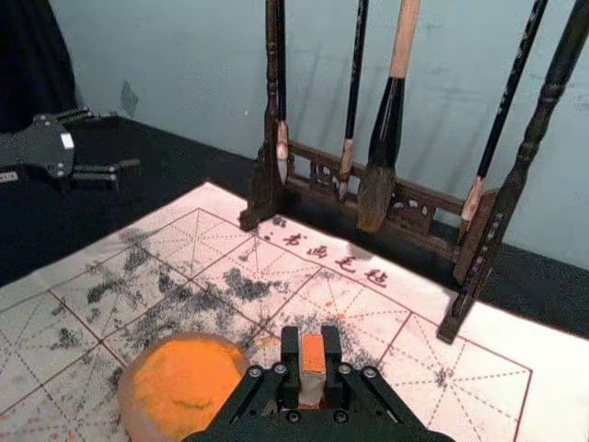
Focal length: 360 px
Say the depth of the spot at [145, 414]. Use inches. 9.7 inches.
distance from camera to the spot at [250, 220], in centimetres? 44.0 centimetres.
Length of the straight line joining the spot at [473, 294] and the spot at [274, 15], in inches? 11.9 inches.
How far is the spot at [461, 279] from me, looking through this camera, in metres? 0.318 metres.
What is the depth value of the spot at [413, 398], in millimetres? 269 millimetres.
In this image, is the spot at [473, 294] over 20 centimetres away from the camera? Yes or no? Yes.
